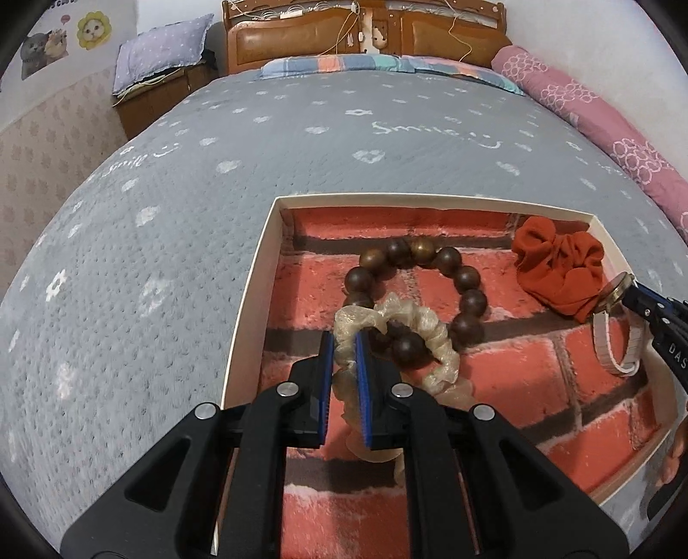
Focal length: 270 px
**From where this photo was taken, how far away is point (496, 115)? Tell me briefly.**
Point (496, 115) lies at roughly 51.3 cm from the camera.

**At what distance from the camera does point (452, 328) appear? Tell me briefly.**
The distance between the lens and point (452, 328) is 14.2 cm.

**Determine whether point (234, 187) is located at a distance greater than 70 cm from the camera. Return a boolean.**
False

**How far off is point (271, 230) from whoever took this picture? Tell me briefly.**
Point (271, 230) is at a depth of 18.1 cm.

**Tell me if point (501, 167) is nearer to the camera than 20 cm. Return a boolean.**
False

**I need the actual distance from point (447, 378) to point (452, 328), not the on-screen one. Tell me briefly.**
From point (447, 378) to point (452, 328) it is 4.3 cm.

